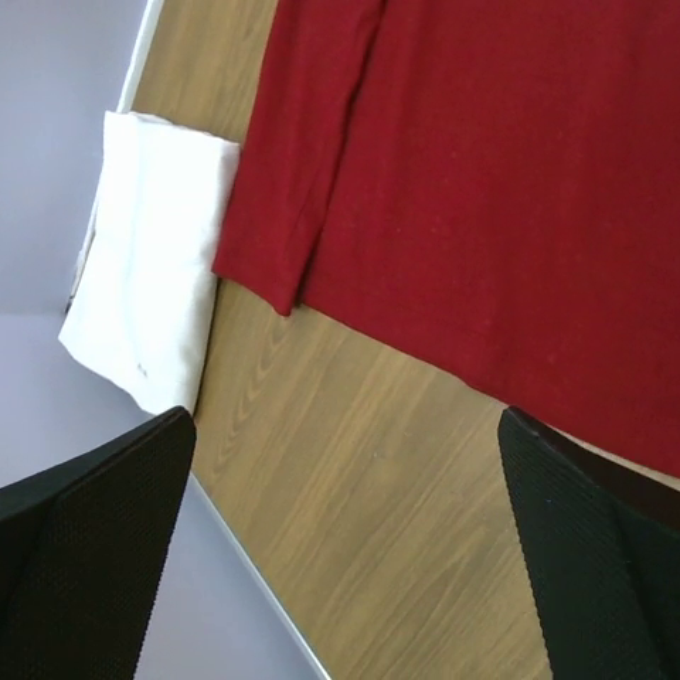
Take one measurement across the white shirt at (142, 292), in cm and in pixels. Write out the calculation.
Physical size ≈ 24.7 cm
Opposite edges: (123, 390), (176, 125)
Size in pixels = √((176 − 123)² + (390 − 125)²) = 270 px
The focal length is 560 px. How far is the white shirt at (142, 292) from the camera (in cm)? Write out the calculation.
Distance from the camera = focal length × physical size / size in pixels = 560 × 24.7 / 270 = 51.2 cm
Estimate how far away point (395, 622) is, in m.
0.375
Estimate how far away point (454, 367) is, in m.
0.337
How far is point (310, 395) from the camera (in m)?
0.418
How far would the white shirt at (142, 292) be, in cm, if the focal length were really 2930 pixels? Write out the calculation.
Distance from the camera = focal length × physical size / size in pixels = 2930 × 24.7 / 270 = 268.0 cm
